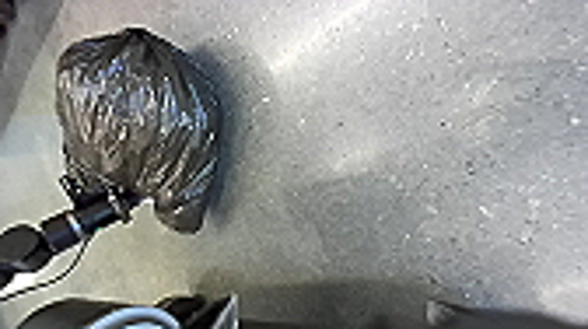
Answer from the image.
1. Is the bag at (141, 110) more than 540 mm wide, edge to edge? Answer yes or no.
no
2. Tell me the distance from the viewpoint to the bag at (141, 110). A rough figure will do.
45 cm
